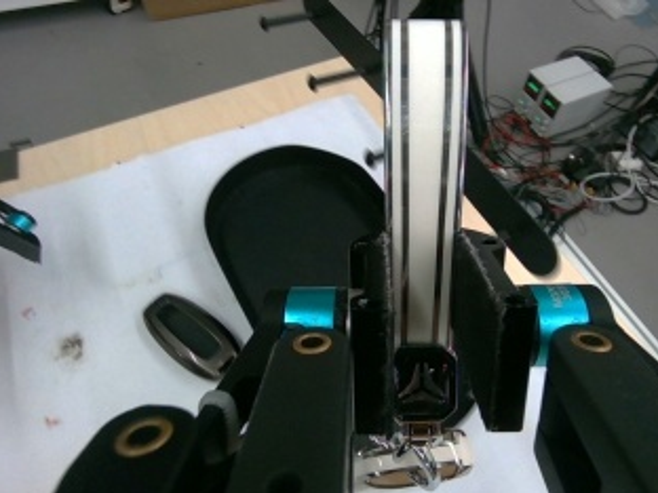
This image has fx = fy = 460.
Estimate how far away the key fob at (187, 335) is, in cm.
33.1
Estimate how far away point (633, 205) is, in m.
1.307
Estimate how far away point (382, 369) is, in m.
0.082
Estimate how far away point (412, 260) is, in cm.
10.1
